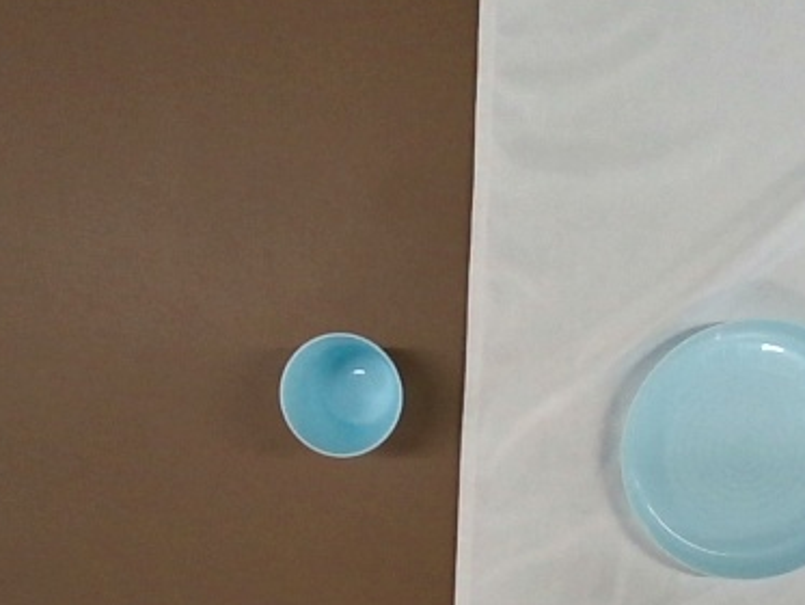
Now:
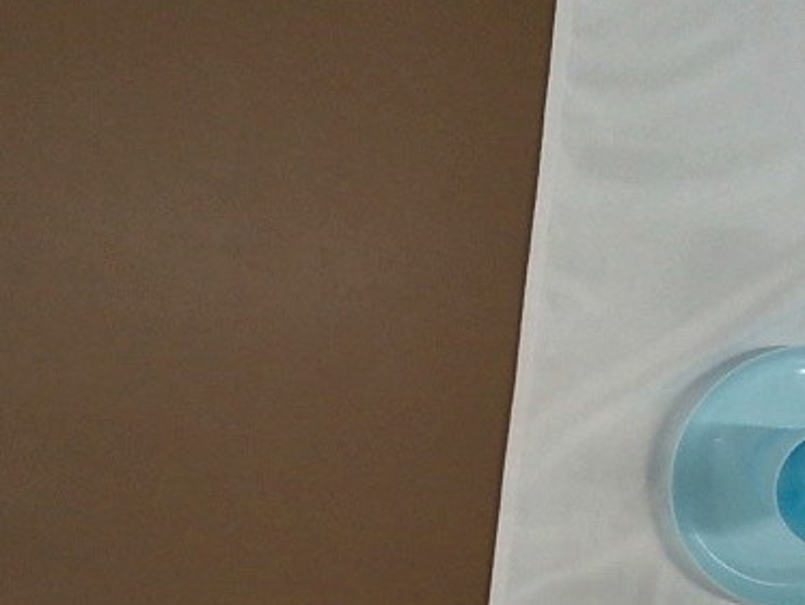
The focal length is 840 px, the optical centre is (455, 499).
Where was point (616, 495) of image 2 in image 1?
[571, 478]
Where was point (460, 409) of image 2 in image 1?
[414, 403]
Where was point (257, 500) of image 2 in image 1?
[222, 505]
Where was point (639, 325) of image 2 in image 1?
[582, 310]
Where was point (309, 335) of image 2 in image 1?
[262, 341]
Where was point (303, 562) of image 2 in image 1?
[271, 563]
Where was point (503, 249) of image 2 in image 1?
[445, 245]
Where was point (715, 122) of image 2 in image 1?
[641, 108]
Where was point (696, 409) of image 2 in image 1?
[642, 389]
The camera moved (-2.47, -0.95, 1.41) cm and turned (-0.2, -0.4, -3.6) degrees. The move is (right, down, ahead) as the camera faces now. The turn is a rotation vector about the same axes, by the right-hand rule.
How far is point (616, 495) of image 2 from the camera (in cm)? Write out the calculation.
Same point in image 1: (571, 478)
Lens distortion: small
Without the rotation = (571, 478) rotated by (0.2, 0.4, 3.6) degrees = (578, 483)
Shift in x = 578 - 616 = -38 px
Pixels from centre = 578 - 455 = 123 px
Depth = (focal length * move right - pixels from centre * move ahead) / shift = (840 * (-2.47) - 123 * 1.41) / (-38) = (-2074.8 - 173.43) / (-38) = -2248.23 / (-38) = 59.2 cm
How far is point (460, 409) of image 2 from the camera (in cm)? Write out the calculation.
Same point in image 1: (414, 403)
Lens distortion: small
Without the rotation = (414, 403) rotated by (0.2, 0.4, 3.6) degrees = (426, 398)
Shift in x = 426 - 460 = -34 px
Pixels from centre = 426 - 455 = -29 px
Depth = (focal length * move right - pixels from centre * move ahead) / shift = (840 * (-2.47) - (-29) * 1.41) / (-34) = (-2074.8 - (-40.89)) / (-34) = -2033.91 / (-34) = 59.8 cm
